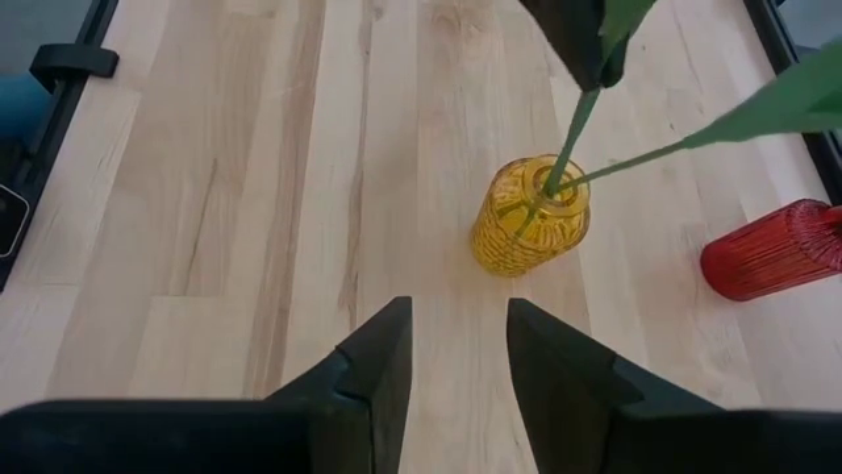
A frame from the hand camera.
### Does moving the red vase at (778, 248) to the image centre require decreasing its x-coordinate?
yes

### Would a gripper entering from the right border of the photo reach the red vase at (778, 248) sooner than one entering from the left border?
yes

### Sweeping left in the camera image, does the gripper travel toward or away from the yellow vase at (529, 216)?
away from

### Is the statement 'the yellow vase at (529, 216) is to the right of the gripper, as the camera sees it' true or false?
true

